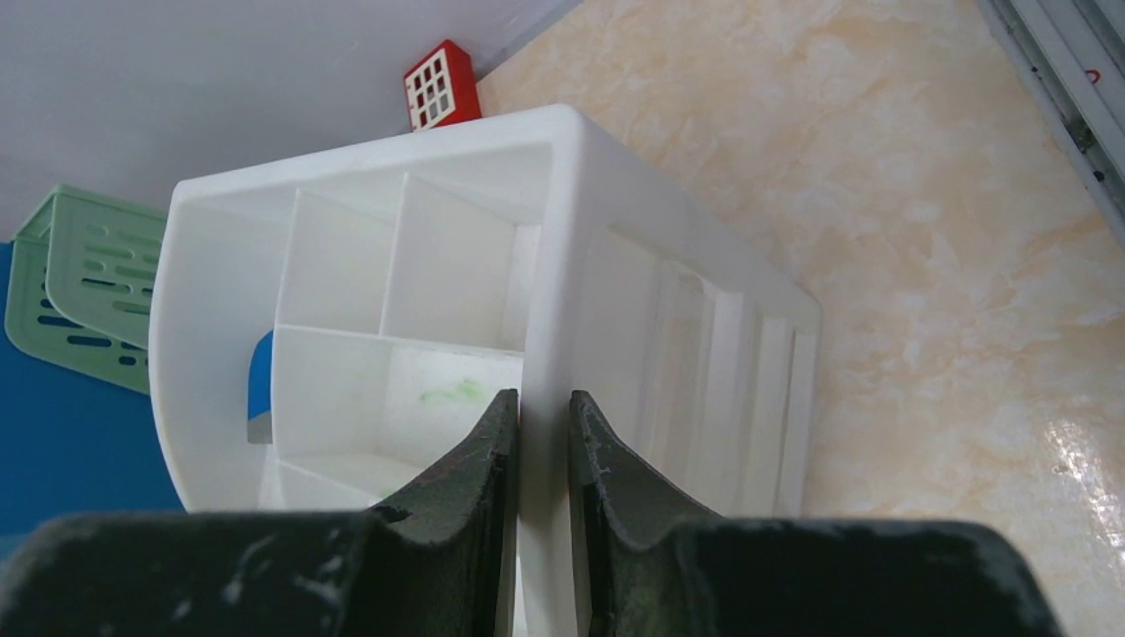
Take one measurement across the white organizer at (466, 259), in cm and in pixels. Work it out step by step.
Actual span ≈ 32.6 cm
Edges: (163, 448), (819, 319)
Apparent span = sqrt((819 - 163)^2 + (448 - 319)^2) = 669 px
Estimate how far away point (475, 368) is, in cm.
23.5
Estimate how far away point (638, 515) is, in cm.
7.2
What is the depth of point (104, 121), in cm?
55.5
